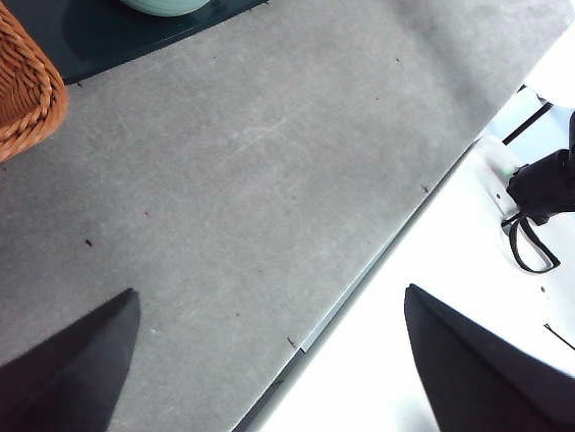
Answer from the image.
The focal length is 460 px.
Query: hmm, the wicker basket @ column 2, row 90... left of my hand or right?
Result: Left
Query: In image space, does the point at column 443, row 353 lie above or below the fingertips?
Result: Below
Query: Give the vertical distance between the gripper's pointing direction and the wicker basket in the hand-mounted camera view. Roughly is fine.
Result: Up 3 centimeters
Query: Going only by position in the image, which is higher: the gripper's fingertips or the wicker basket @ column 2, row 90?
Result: The wicker basket @ column 2, row 90
